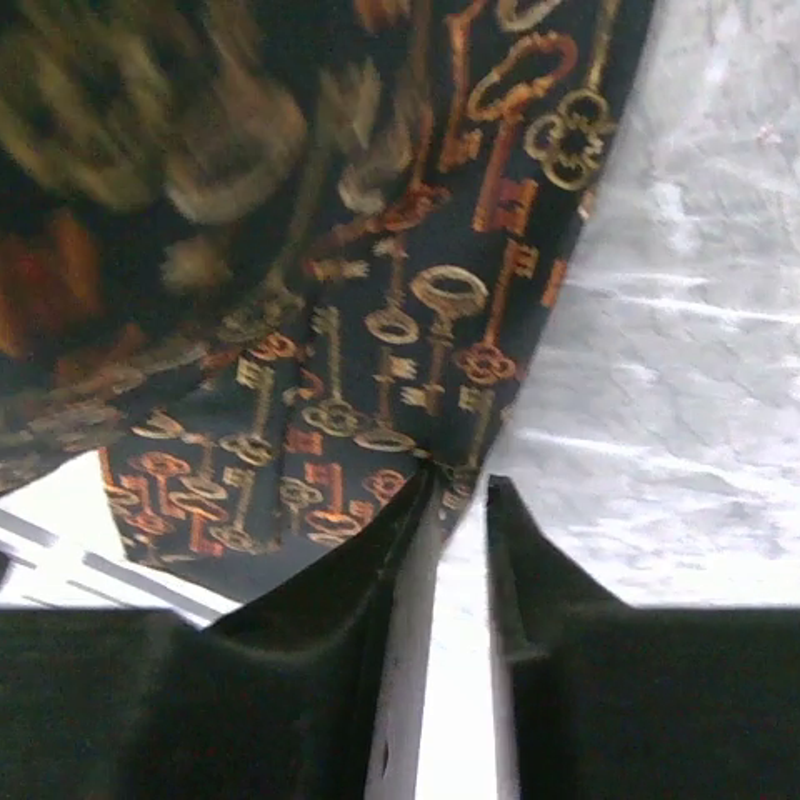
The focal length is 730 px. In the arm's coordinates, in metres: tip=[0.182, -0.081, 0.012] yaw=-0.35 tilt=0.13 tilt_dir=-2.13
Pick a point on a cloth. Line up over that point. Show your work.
Cloth: pixel (230, 204)
Going straight down, the gripper lands at: (459, 463)
Offset right in the picture ≈ -0.016 m
Offset up in the picture ≈ 0.089 m
Picture right, in the arm's axes = (cos(yaw), sin(yaw)) = (cos(-0.35), sin(-0.35)) = (0.939, -0.343)
Picture up, in the arm's axes = (-sin(yaw), cos(yaw)) = (0.343, 0.939)
Move = offset right × picture right + offset up × picture up = -0.016 × (0.939, -0.343) + 0.089 × (0.343, 0.939) = (0.016, 0.089) m
Target = tip + move = (0.182, -0.081) + (0.016, 0.089) = (0.198, 0.008) m
Length of the move = √(0.016² + 0.089²) = 0.090 m
Already lined up (within 0.02 m)? 0.090 ≥ 0.02, so no
